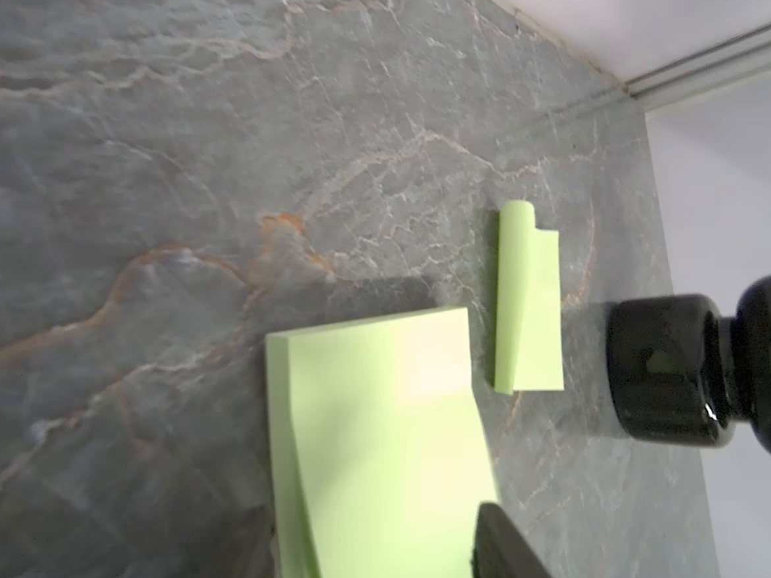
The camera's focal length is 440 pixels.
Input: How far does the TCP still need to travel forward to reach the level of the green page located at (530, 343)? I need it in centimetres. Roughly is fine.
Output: Looks like 8 centimetres.
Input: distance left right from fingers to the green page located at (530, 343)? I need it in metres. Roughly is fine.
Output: Estimate: 0.07 metres to the right.
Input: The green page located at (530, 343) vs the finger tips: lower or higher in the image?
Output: The green page located at (530, 343) is higher in the image.
